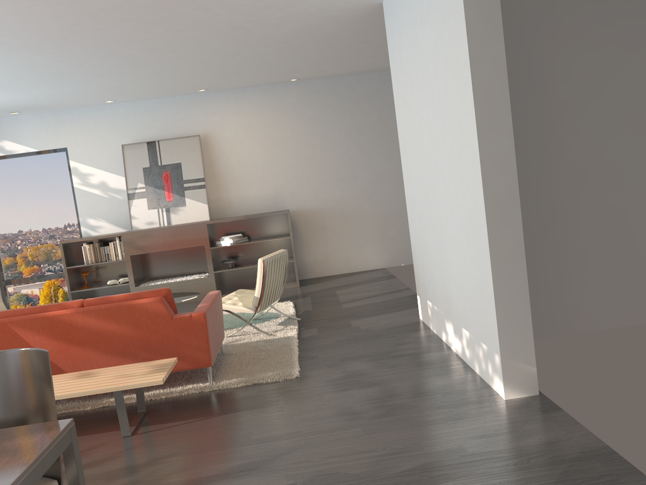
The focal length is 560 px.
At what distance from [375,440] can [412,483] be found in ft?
1.67

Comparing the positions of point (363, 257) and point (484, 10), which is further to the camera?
point (363, 257)

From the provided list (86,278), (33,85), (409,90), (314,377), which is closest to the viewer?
(314,377)

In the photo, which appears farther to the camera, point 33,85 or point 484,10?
point 33,85

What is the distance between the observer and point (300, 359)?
15.9 feet

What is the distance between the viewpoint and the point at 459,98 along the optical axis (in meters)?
3.56

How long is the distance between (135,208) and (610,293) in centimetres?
663

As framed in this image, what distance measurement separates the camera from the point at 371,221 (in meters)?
9.12

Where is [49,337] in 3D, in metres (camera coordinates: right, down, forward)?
(-2.04, 0.74, 4.16)

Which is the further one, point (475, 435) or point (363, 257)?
point (363, 257)

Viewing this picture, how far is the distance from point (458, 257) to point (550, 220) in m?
0.98

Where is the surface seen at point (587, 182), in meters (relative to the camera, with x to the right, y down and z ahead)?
(2.11, -0.44, 4.47)

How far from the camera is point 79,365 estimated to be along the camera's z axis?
425cm

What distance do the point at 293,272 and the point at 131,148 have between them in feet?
10.4

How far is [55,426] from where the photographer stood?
2.07m

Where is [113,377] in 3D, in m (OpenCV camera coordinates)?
(-1.43, 0.96, 3.81)

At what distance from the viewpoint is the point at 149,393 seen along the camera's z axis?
4374 mm

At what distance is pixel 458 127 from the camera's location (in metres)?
3.65

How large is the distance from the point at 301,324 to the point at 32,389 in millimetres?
3958

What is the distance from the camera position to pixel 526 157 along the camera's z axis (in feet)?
14.5

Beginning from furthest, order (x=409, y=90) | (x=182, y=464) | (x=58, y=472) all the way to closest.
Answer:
(x=409, y=90) > (x=182, y=464) > (x=58, y=472)

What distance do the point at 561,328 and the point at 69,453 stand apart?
150 inches

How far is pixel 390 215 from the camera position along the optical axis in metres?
9.13
